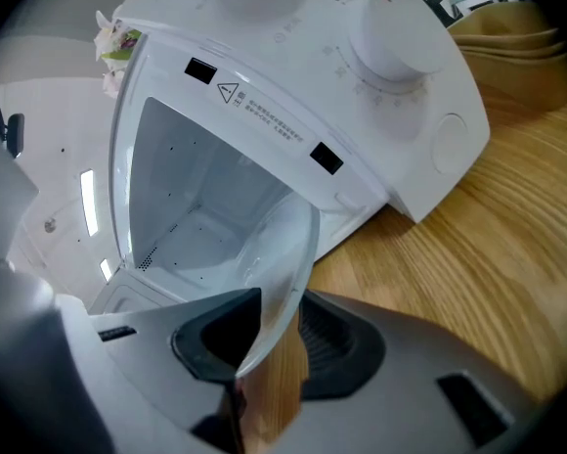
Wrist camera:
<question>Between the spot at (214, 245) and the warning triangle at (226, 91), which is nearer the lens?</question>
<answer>The warning triangle at (226, 91).</answer>
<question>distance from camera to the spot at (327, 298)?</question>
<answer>8.1 cm.</answer>
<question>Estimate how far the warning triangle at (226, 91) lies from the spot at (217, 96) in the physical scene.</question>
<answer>0.6 cm.</answer>
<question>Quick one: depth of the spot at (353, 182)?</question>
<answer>9.7 cm.</answer>
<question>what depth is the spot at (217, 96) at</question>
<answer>6.6 cm.</answer>
